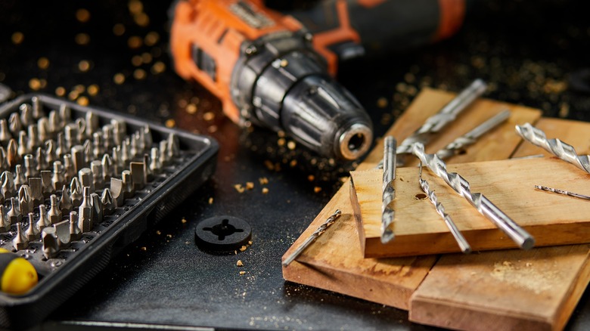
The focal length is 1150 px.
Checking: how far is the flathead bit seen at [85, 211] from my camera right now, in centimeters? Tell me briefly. Somewhere near 62.9 centimetres.
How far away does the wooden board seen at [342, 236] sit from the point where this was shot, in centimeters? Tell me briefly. Roughly 63.5 centimetres from the viewpoint.
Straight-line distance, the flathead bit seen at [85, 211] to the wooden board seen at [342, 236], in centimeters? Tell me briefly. roughly 14.1 centimetres
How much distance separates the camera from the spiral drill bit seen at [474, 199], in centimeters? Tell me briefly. It's 61.7 centimetres away.
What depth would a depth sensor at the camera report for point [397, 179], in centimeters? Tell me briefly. Point [397, 179] sits about 64.5 centimetres away.
